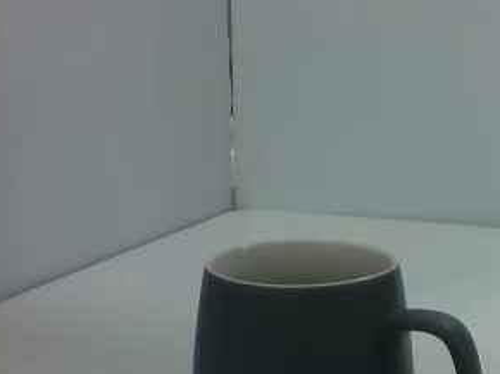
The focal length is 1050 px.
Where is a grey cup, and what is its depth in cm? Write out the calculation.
Pixel: (304, 364)
Edges: (193, 368), (481, 368)
Span in pixels = 481 − 193 = 288 px
Physical span ≈ 11.0 cm
Depth = focal length × physical span / span in pixels = 1050 × 11.0 / 288 = 40.1 cm
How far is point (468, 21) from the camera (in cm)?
82.8
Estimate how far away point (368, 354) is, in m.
0.388
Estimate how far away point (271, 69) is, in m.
0.909
